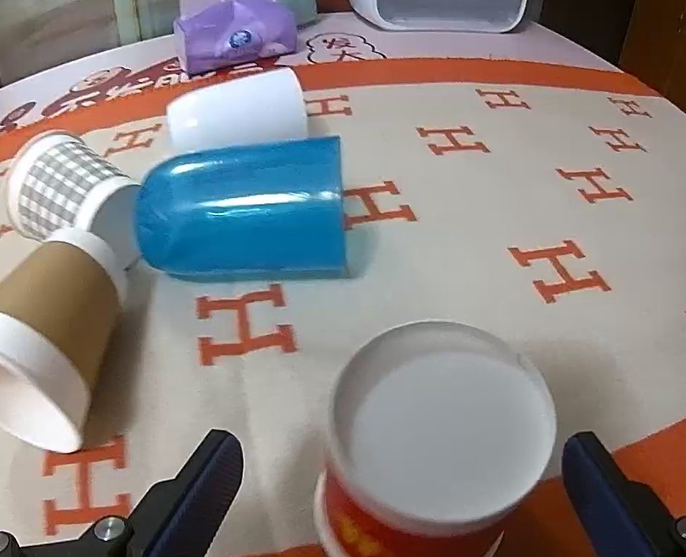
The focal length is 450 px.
Input: From this vantage point, how far off is the blue translucent plastic cup near (247, 213)?
Output: Somewhere near 20.5 cm.
Input: From this vantage point, how far off is the red-and-white paper cup near (431, 470)?
Output: Somewhere near 8.9 cm.
Input: From this vantage point, how far off is pixel (614, 298)?
Output: Somewhere near 22.1 cm.
